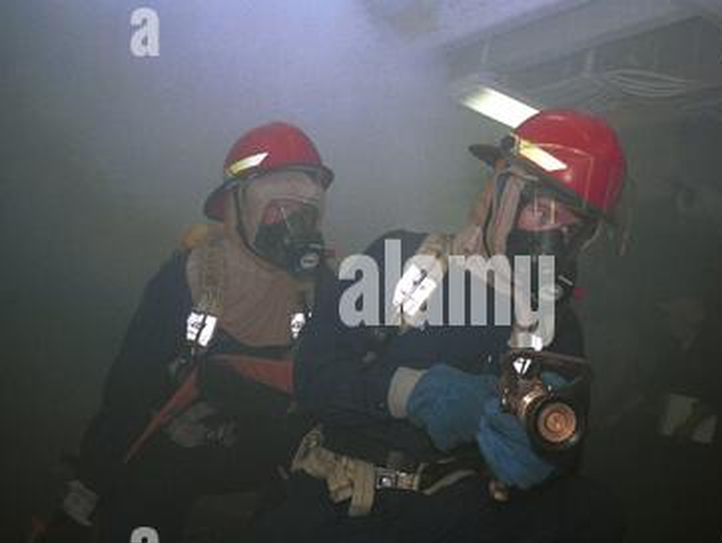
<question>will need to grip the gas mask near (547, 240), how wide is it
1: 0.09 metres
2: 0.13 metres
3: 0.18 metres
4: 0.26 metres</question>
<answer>3</answer>
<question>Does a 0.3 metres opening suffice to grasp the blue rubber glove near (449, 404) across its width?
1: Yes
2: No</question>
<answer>1</answer>
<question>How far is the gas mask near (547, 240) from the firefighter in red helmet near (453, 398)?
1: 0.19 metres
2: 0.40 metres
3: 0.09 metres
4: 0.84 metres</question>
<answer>2</answer>
